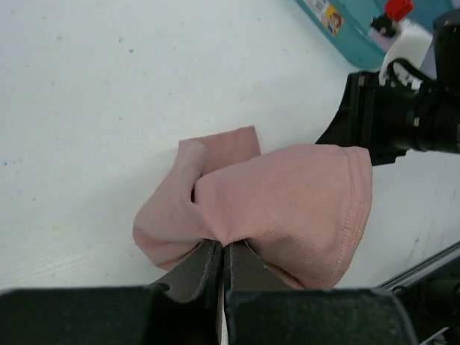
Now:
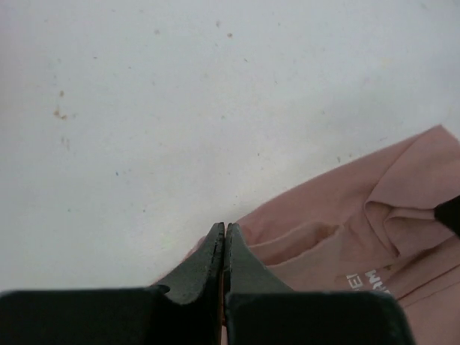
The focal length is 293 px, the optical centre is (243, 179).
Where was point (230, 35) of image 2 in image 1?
[131, 51]
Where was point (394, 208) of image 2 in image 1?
hidden
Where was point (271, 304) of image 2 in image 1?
on the gripper
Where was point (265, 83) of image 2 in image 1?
[160, 93]
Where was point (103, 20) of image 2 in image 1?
out of view
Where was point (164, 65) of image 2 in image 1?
[65, 68]
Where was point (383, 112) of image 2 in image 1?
[255, 124]
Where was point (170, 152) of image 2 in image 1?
[66, 146]
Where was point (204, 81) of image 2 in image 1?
[105, 86]
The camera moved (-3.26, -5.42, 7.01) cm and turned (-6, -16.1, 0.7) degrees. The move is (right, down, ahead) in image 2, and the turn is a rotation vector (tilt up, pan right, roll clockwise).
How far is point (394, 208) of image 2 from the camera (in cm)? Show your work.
Match in image 1: hidden, so can't triangulate
Depth by eye ≈ 33.2 cm
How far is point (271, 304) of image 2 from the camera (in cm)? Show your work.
Match in image 1: it moves with the camera, so can't triangulate
Depth by eye ≈ 3.3 cm
